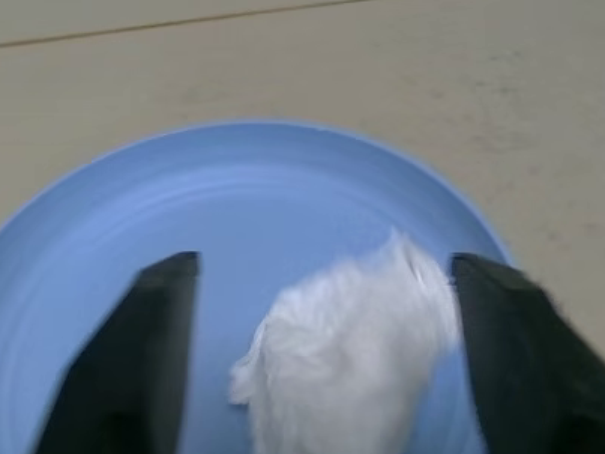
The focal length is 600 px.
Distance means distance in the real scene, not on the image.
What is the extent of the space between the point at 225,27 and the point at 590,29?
0.734ft

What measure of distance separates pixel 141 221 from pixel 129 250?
15 mm

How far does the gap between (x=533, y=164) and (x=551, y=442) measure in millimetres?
224

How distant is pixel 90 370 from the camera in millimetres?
82

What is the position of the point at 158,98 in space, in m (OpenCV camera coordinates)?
(-0.082, -0.074, 0.335)

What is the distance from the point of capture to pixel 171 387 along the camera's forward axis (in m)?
0.096

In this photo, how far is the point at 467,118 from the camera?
308 millimetres

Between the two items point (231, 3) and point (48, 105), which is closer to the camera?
point (48, 105)

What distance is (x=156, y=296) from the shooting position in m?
0.098

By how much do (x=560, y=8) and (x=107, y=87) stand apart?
0.284 meters

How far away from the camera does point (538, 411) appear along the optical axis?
0.084 m

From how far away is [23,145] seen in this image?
0.313 m

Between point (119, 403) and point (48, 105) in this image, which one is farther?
point (48, 105)

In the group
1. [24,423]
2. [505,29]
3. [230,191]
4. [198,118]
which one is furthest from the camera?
[505,29]

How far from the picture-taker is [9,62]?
0.370m

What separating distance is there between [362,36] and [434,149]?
0.363 feet

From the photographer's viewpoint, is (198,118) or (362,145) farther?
(198,118)

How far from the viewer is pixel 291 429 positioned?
149mm

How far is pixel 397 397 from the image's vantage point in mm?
151

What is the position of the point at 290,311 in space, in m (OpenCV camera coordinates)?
(-0.004, 0.027, 0.188)

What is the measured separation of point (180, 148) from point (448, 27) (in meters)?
0.199

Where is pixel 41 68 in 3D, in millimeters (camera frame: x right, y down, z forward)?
(-163, -99, 364)

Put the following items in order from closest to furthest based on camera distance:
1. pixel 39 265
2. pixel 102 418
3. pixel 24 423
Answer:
1. pixel 102 418
2. pixel 24 423
3. pixel 39 265
